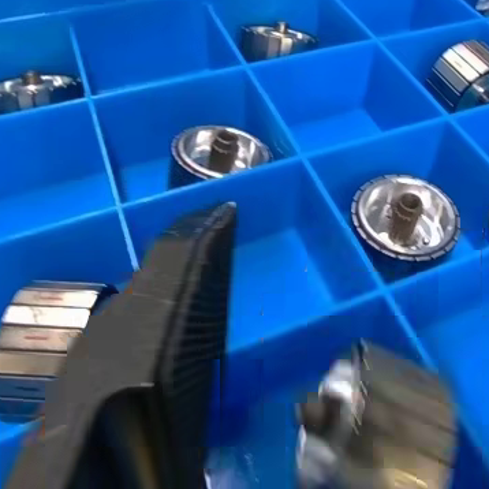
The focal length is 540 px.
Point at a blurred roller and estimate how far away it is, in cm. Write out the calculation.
Pixel: (376, 428)
Opposite edges: (299, 415), (454, 415)
Span in the image = 454 − 299 = 155 px
Physical span ≈ 2.8 cm
Distance = focal length × physical span ÷ span in the image = 540 × 2.8 ÷ 155 = 9.8 cm
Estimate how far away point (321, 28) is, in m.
0.24
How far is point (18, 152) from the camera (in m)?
0.17
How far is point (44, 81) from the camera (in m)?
0.19
